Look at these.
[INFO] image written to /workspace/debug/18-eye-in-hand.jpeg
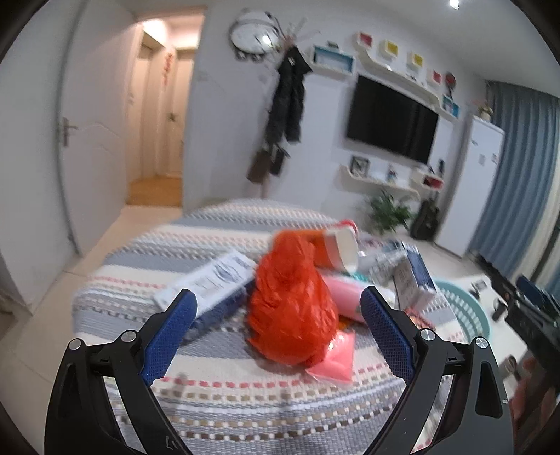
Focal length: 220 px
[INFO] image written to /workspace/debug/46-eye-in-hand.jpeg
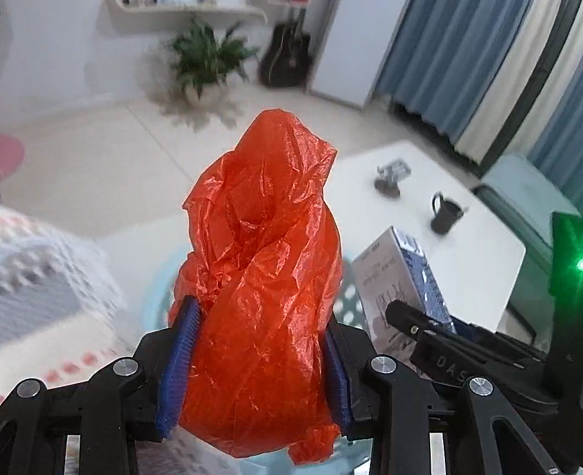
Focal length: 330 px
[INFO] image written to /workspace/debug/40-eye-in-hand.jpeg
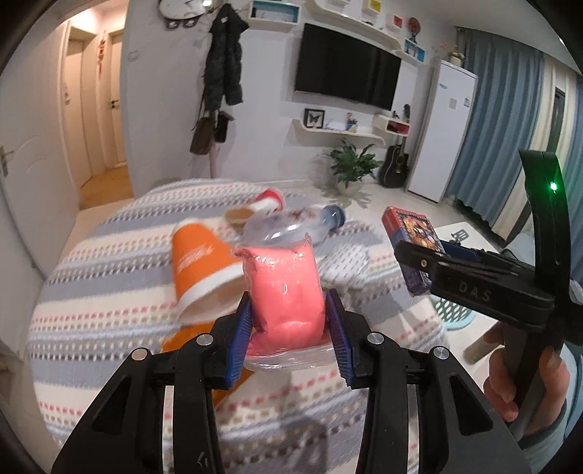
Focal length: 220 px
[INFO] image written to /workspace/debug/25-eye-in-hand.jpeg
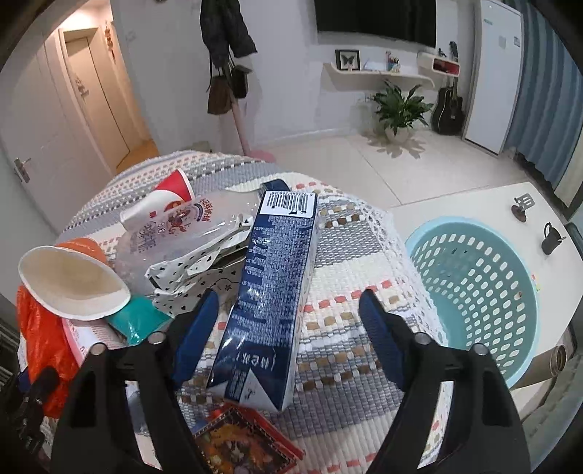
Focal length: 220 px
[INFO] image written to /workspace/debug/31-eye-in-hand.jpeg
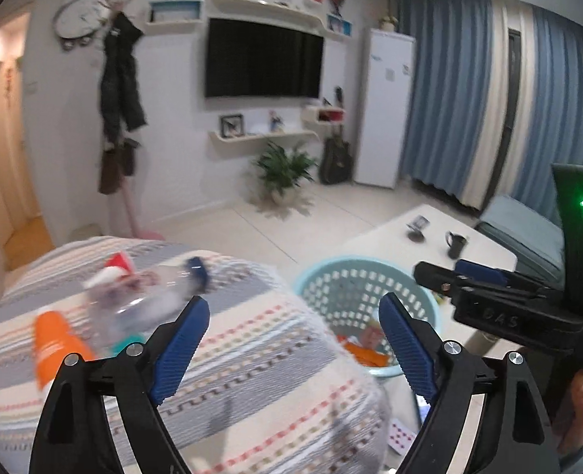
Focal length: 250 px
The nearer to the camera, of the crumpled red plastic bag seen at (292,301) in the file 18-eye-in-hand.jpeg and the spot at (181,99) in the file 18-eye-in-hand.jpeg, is the crumpled red plastic bag seen at (292,301) in the file 18-eye-in-hand.jpeg.
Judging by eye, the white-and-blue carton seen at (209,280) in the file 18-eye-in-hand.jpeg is 23.8 centimetres from the camera.
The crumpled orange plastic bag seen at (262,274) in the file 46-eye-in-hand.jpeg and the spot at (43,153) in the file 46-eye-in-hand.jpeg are 162.7 centimetres apart.
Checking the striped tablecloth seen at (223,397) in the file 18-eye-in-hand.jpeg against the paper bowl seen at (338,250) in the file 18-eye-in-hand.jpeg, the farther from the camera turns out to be the paper bowl.
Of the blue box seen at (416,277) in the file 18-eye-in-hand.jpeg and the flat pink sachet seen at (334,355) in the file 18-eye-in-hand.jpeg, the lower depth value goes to the flat pink sachet.
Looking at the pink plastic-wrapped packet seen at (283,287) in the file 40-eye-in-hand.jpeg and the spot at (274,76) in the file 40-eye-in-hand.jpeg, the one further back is the spot at (274,76) in the file 40-eye-in-hand.jpeg.
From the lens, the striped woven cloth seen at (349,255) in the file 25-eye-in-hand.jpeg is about 18.3 centimetres away.
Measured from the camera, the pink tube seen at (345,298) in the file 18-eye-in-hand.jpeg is 24.5 centimetres away.
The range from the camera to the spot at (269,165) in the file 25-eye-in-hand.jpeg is 26.9 centimetres.
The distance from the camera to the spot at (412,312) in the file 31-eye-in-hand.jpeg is 43.9 centimetres.
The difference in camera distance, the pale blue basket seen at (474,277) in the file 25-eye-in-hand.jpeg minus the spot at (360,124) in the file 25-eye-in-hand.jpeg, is -139.6 centimetres.
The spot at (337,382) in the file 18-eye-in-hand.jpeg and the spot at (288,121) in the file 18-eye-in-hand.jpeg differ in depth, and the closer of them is the spot at (337,382) in the file 18-eye-in-hand.jpeg.
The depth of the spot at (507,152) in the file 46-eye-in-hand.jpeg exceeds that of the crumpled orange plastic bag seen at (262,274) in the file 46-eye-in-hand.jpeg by 190.5 centimetres.
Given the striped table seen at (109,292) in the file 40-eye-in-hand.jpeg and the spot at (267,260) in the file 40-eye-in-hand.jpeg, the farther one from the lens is the striped table seen at (109,292) in the file 40-eye-in-hand.jpeg.
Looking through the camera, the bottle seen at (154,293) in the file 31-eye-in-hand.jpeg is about 23.8 centimetres away.
